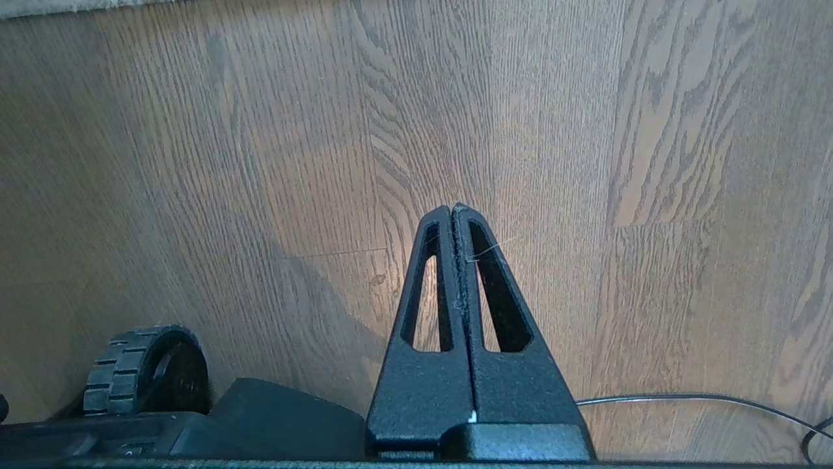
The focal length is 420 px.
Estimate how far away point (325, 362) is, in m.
0.55
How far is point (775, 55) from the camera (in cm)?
39.8
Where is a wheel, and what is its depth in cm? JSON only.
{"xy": [148, 375], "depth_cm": 43.8}
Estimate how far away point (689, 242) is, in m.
0.48
